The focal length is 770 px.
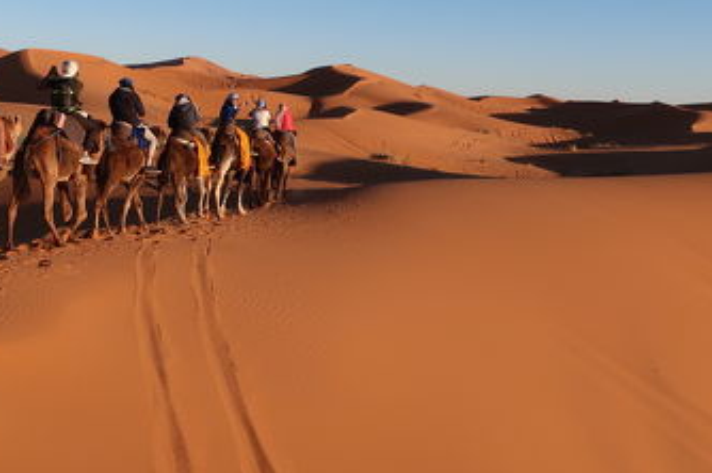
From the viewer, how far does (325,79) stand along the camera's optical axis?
211 ft

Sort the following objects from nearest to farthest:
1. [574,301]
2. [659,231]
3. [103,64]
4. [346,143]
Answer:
[574,301] → [659,231] → [346,143] → [103,64]

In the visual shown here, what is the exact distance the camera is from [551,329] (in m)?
8.17

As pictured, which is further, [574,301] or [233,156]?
[233,156]

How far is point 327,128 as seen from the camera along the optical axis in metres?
33.5

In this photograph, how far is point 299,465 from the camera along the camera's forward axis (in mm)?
5392

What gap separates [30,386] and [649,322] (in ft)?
20.9

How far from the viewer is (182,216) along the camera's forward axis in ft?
41.6

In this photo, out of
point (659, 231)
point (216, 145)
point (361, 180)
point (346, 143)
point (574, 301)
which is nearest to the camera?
point (574, 301)

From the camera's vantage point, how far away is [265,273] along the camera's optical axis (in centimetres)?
883

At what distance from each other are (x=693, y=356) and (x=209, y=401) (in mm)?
5066

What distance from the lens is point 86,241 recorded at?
35.4ft

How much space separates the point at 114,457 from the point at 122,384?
1041mm

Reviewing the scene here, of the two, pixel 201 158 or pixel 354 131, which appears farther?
pixel 354 131

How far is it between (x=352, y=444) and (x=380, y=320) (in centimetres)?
212

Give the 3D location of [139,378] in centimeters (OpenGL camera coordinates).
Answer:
(-172, -111, -615)

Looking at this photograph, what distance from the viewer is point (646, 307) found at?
9016 mm

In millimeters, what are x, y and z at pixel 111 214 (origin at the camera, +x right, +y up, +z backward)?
(-4770, 448, -14796)

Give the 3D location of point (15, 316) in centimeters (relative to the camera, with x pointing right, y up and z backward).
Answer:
(-304, -71, -682)

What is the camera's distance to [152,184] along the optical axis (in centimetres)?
1314

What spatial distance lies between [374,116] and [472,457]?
105ft

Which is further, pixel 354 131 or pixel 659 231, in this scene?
pixel 354 131

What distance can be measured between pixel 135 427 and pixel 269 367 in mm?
1503
